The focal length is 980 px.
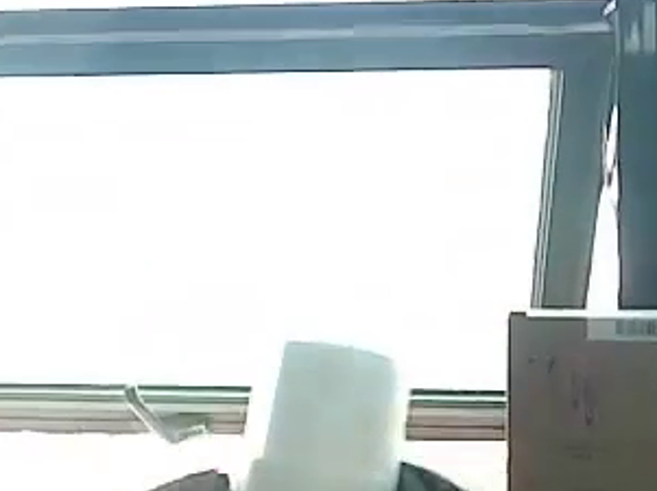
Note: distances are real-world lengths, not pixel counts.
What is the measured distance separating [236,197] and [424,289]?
8.23 inches

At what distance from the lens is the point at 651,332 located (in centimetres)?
61.8

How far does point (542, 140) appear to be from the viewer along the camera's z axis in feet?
3.090

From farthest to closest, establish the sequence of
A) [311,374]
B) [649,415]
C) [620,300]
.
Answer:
[620,300], [649,415], [311,374]

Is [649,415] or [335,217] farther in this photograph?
[335,217]

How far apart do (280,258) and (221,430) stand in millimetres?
196

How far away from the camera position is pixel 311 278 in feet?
3.264

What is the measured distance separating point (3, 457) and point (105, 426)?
0.384 feet

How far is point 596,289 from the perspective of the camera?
99.3cm

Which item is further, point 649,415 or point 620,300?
point 620,300

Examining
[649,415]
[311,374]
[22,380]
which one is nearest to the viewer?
[311,374]

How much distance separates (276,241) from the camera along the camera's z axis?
0.991 meters

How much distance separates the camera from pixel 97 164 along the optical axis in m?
0.980

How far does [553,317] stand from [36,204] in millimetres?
577

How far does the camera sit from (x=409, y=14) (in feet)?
2.793

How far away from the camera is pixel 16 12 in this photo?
851 millimetres

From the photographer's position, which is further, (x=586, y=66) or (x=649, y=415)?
(x=586, y=66)

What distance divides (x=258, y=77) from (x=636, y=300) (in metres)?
0.395

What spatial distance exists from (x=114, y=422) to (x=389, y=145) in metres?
0.412

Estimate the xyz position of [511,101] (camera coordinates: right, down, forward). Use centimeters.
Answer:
(17.3, -13.5, 93.2)

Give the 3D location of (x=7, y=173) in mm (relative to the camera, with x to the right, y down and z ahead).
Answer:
(-317, -71, 984)

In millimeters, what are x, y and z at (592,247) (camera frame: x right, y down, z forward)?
(266, 2, 988)

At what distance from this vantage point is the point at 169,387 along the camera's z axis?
1039 mm
